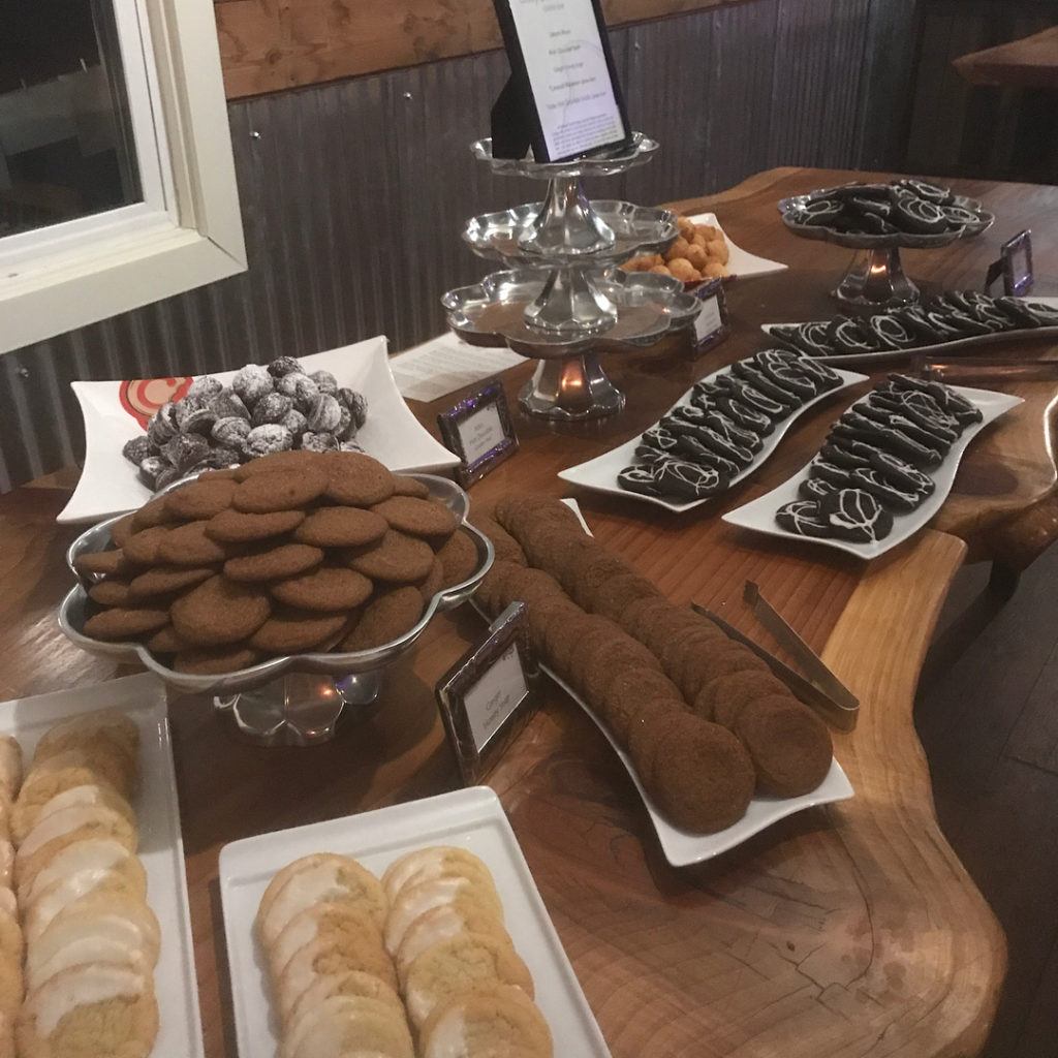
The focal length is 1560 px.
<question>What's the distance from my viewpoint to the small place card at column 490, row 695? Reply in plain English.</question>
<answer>I'd say 3.7 feet.</answer>
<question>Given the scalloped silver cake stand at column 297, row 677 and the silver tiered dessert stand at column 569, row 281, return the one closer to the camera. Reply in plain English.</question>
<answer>The closer one is the scalloped silver cake stand.</answer>
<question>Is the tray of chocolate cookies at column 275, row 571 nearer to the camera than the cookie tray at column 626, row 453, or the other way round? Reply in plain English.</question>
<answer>Pretty sure it's the tray of chocolate cookies.</answer>
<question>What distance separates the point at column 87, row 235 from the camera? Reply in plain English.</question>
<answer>Looks like 5.3 feet.</answer>
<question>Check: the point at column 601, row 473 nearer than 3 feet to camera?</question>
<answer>No</answer>
